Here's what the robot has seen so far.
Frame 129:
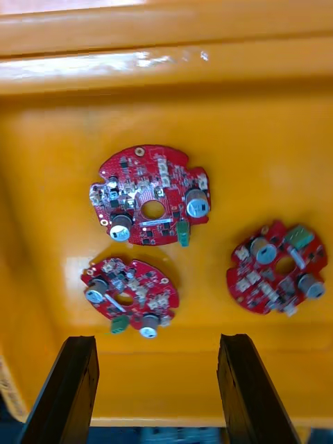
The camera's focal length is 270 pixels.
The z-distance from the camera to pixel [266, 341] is 29.0 cm.
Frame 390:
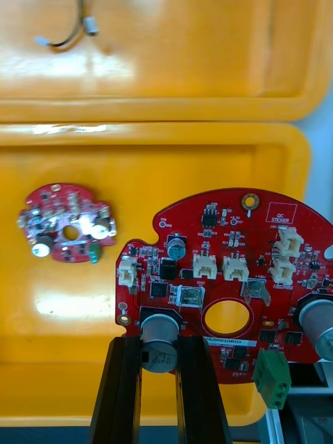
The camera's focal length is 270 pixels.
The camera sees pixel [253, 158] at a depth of 25.6 cm.
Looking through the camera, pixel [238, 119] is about 18.6 cm away.
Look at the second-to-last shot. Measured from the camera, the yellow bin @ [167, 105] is 18.9 cm away.
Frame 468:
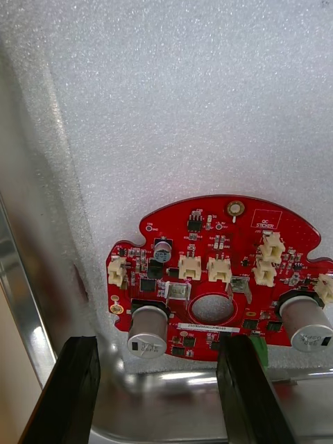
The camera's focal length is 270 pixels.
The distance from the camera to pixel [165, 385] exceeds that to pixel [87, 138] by 3.5 cm.
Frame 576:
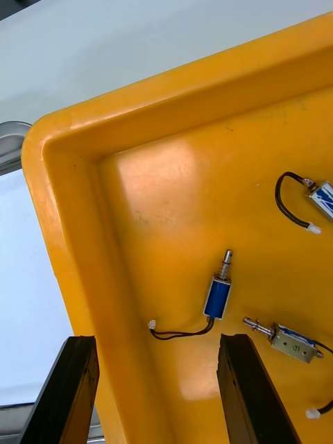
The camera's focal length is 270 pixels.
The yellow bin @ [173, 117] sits 17.3 cm from the camera.
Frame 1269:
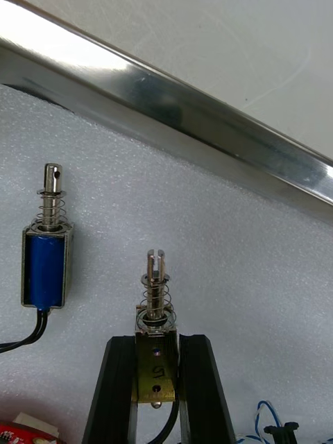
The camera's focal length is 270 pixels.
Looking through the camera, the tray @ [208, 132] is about 7.6 cm away.
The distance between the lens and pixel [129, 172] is 10.3 cm.
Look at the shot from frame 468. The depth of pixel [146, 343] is 10.9 cm.
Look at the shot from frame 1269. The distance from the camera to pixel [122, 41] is 9.5 cm.
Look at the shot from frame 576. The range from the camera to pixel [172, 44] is 20.6 cm.
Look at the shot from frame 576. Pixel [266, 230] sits 20.4 cm from the camera.
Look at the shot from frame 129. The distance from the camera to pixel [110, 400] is 26.7 cm.
